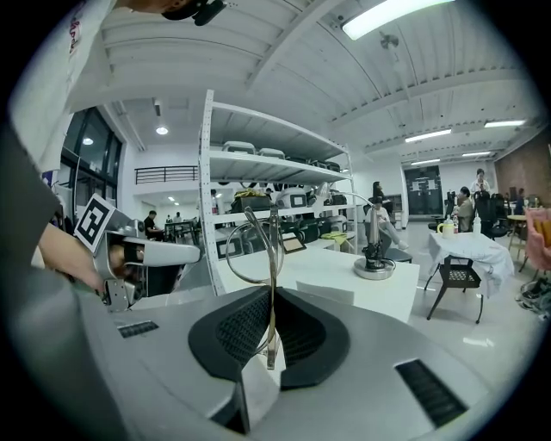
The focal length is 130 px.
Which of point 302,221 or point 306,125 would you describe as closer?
point 302,221

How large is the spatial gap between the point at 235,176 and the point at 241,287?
45.32 inches

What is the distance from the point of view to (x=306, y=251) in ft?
2.478

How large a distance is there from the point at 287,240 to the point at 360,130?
3482 millimetres

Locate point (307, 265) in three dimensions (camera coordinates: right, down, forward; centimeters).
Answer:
(14.7, 20.6, 56.4)

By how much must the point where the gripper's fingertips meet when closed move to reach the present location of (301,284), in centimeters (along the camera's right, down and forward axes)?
(8.0, 12.5, 22.8)

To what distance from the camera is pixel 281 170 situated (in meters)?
1.255

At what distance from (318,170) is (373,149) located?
11.646ft

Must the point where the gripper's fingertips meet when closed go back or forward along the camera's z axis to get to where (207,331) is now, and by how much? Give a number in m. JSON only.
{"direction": "back", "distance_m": 0.064}

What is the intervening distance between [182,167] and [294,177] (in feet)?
19.310

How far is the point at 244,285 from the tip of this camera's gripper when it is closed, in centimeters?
39.7

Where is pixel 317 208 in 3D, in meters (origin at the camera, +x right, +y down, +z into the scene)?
(0.169, -0.050, 0.512)

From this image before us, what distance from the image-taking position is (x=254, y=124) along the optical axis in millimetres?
1028

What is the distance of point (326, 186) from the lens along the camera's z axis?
1.539 feet

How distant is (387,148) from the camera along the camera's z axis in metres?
2.821

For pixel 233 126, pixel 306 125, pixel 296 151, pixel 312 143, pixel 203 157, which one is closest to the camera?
pixel 203 157

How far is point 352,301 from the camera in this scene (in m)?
0.238

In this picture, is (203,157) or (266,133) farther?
(266,133)

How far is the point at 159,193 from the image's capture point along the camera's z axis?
14.946 feet

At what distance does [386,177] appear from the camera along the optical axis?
11.543ft

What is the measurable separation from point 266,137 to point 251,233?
3.400ft

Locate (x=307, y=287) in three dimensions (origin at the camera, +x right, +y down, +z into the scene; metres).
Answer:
(0.086, 0.179, 0.320)

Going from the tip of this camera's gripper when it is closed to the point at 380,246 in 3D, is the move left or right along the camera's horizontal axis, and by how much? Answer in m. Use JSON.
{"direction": "right", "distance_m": 0.364}

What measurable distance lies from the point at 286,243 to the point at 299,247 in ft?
0.277

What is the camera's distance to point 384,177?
140.27 inches

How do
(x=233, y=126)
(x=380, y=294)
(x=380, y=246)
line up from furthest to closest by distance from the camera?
(x=233, y=126) > (x=380, y=246) > (x=380, y=294)

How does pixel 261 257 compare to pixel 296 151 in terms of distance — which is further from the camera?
pixel 296 151
